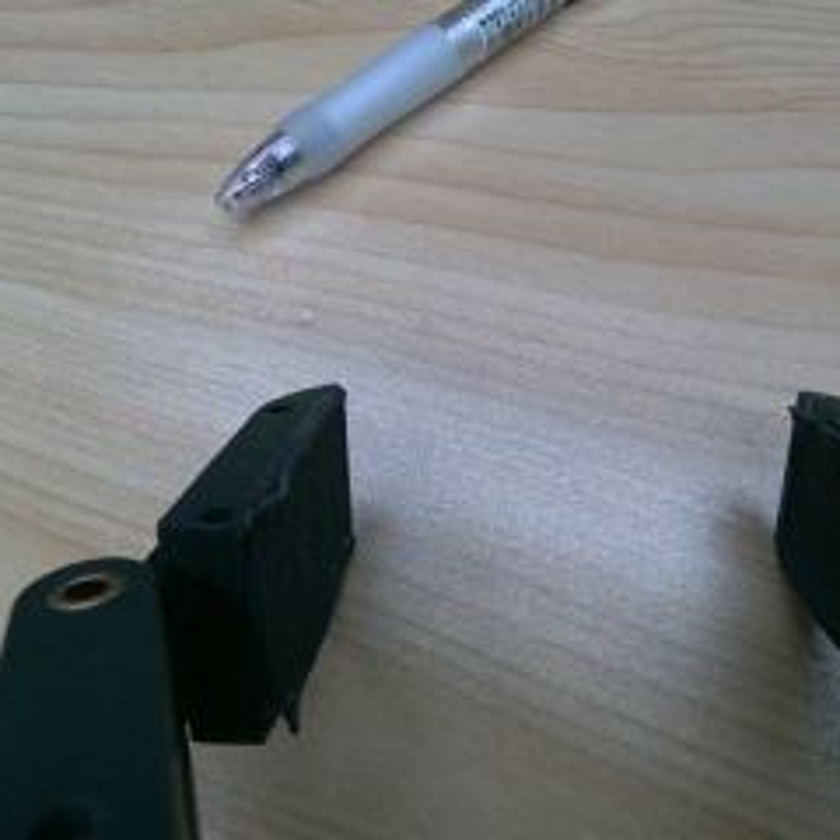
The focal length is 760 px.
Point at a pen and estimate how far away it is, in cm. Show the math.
Pixel: (376, 96)
Opposite edges: (369, 67), (403, 116)
Size in the image = √((403 - 369)² + (116 - 67)²) = 60 px
True size ≈ 1.1 cm
Depth = focal length · true size / size in the image = 760 · 1.1 / 60 = 13.9 cm
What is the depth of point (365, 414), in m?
0.12
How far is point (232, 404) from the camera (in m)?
0.12
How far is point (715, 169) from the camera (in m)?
0.14
